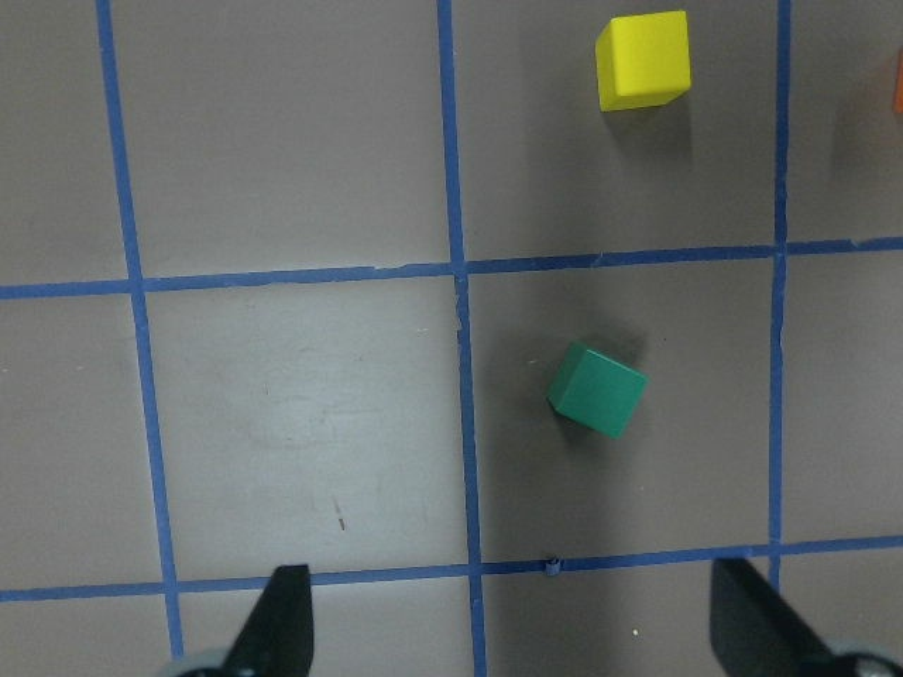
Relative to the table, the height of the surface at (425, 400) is 0mm.
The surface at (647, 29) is 50mm above the table.
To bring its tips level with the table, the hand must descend 342mm.
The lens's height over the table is 492mm.
